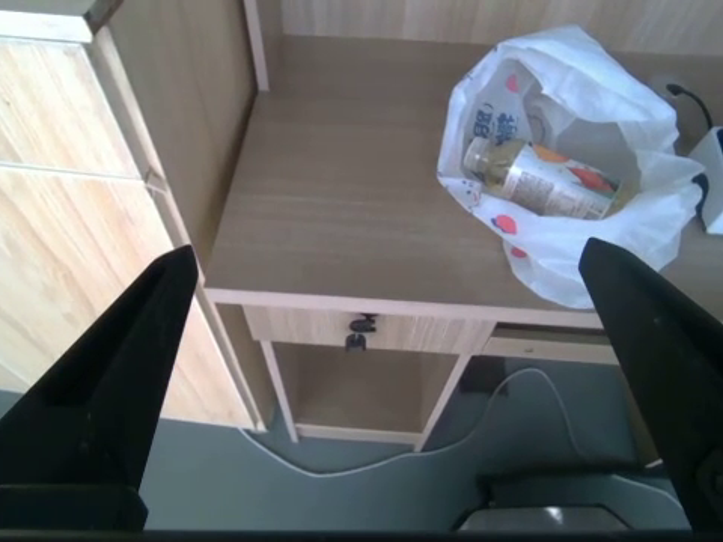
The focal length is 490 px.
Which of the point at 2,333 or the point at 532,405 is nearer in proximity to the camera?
the point at 2,333

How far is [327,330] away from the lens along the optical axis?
595mm

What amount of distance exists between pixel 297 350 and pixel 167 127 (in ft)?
2.142

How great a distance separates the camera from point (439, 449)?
3.701 feet

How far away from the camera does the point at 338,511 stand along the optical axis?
1040 mm

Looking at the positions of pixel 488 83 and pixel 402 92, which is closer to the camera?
pixel 488 83

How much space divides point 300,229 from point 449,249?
0.166 m

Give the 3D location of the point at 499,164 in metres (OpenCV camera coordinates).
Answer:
(0.151, -0.117, 0.569)

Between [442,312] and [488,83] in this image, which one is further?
[488,83]

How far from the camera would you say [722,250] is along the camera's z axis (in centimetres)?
58.2

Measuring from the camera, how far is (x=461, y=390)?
1212mm

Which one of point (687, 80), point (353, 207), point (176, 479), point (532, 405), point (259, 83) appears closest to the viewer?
point (353, 207)

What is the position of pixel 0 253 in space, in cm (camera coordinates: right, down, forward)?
(-42.6, -2.0, 57.3)

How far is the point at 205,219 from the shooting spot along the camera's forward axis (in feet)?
1.900

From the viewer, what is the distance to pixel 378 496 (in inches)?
41.87

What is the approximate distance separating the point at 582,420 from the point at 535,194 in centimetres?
82.5

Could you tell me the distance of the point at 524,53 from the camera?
1.847 ft

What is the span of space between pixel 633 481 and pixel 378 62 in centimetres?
101.6

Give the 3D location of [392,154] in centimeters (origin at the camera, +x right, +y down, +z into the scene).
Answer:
(3.7, -14.6, 64.1)

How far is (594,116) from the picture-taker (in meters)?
0.601

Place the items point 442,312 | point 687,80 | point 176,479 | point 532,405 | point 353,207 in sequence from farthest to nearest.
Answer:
point 532,405
point 176,479
point 687,80
point 353,207
point 442,312

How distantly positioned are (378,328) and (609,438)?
0.849m

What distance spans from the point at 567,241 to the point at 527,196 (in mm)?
102
